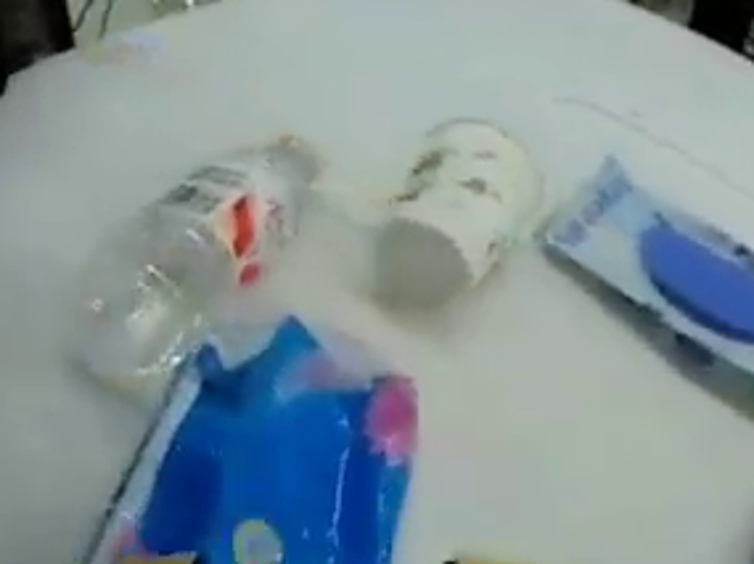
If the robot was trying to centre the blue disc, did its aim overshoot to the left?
Yes
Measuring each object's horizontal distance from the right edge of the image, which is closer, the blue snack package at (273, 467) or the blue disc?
The blue disc
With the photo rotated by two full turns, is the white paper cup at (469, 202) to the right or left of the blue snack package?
Right
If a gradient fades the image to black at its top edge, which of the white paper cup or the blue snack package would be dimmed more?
The white paper cup
